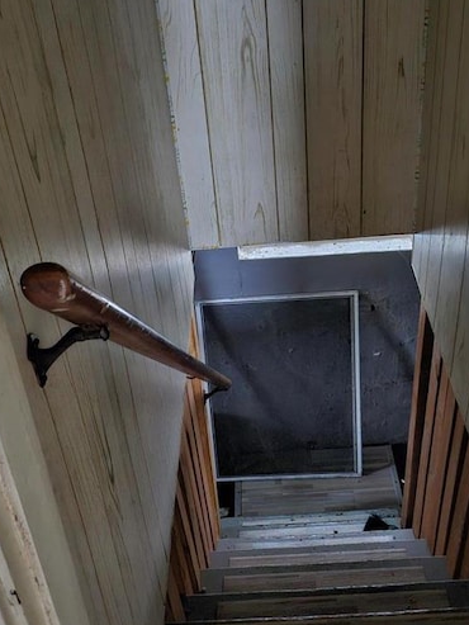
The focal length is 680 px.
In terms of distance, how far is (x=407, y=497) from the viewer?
3.79 m

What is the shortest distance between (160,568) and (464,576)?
3.82 feet

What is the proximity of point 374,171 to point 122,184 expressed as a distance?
1.27m

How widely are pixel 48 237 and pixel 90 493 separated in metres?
0.44

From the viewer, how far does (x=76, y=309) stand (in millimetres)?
861

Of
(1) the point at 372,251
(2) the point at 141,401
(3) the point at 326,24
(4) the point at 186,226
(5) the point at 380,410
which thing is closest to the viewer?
(2) the point at 141,401

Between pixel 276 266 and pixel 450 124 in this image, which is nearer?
pixel 450 124

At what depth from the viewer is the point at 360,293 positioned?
13.7 feet

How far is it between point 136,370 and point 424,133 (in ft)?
4.61

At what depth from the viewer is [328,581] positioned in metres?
2.70

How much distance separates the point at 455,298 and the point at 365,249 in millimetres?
1792

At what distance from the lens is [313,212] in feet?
8.78

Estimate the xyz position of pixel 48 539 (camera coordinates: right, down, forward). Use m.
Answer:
(-0.22, 0.27, 0.84)

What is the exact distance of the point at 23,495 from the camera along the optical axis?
30.1 inches

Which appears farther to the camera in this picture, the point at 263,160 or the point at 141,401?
the point at 263,160

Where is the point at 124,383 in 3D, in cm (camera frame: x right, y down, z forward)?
(-24, 16, 153)

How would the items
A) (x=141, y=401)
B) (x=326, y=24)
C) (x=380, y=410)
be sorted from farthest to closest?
(x=380, y=410)
(x=326, y=24)
(x=141, y=401)

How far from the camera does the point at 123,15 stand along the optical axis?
1668mm

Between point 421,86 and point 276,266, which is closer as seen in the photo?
point 421,86

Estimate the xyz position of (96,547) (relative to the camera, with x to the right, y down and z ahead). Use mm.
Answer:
(-232, 395, 1174)

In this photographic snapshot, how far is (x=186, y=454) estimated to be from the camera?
112 inches

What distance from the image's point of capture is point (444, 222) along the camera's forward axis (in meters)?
2.25

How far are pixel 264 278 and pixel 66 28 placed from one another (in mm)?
3043
